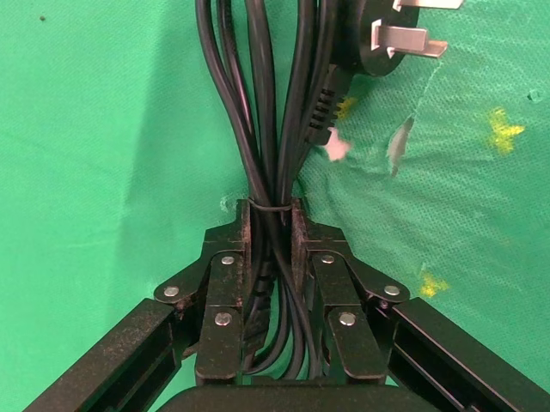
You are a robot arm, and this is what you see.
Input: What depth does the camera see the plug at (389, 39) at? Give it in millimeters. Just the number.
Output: 137
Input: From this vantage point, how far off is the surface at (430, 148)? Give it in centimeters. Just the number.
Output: 15.7
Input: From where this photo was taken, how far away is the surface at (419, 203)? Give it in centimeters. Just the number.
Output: 16.5
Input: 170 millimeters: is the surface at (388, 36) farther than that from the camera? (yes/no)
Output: no
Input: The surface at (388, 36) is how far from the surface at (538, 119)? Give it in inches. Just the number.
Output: 2.6
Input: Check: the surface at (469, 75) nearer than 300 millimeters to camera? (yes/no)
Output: yes
